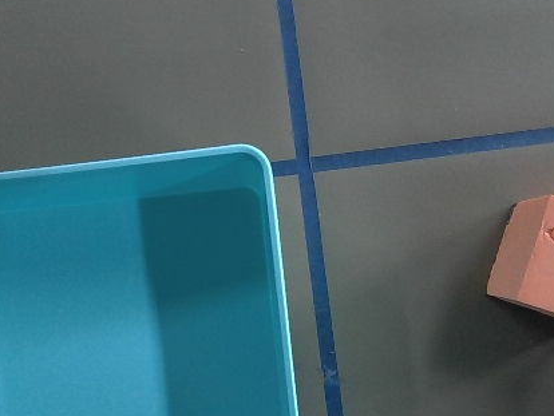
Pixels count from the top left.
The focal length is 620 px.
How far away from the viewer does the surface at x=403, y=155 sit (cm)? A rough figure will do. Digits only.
40

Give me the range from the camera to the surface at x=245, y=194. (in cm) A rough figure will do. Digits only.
40

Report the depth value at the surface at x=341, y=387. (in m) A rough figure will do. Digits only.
0.39

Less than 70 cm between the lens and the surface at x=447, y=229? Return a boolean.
True

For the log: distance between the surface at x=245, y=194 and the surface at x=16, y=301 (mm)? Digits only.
163

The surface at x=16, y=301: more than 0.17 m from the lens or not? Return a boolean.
True

